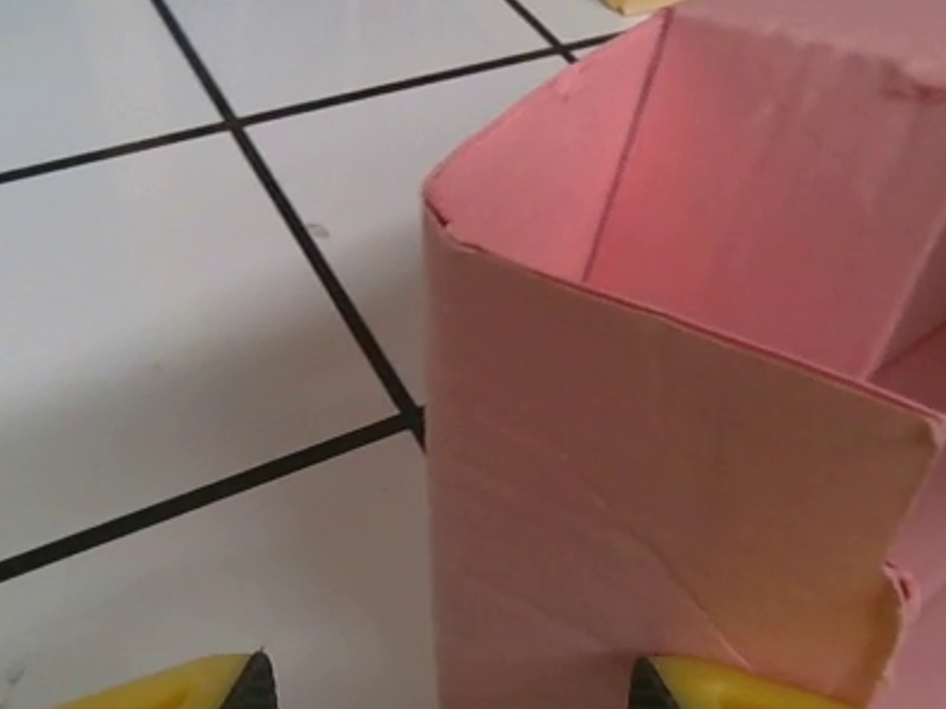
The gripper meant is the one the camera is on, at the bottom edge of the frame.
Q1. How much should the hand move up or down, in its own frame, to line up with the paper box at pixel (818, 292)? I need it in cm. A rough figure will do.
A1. Up by 4 centimetres

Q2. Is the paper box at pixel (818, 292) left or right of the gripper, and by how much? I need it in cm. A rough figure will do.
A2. Right by 4 centimetres

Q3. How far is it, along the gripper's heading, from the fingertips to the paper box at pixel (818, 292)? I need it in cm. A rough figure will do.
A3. 2 centimetres

